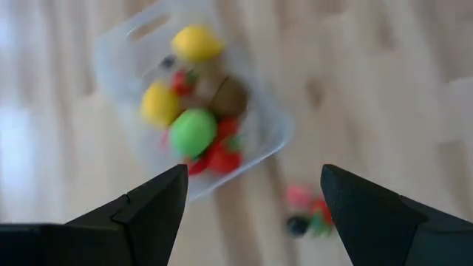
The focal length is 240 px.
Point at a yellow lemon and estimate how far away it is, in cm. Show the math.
Position in the image: (197, 46)
Edge pixels: (181, 58), (211, 31)
Size in pixels = sqrt((211 - 181)^2 + (58 - 31)^2) = 40 px
True size: about 4.8 cm
Depth = focal length * true size / size in pixels = 240 * 4.8 / 40 = 28.8 cm
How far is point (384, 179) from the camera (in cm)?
27.8
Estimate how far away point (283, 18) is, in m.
0.315
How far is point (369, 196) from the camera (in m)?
0.076
